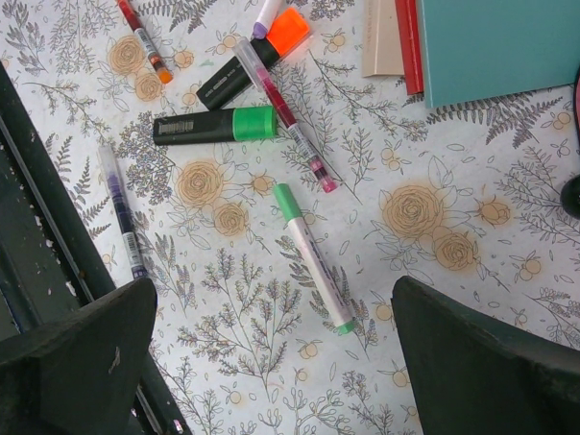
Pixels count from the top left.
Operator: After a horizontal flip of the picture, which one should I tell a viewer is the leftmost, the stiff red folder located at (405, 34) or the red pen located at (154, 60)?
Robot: the stiff red folder
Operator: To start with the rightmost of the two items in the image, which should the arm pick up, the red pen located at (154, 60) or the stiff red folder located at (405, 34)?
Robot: the stiff red folder
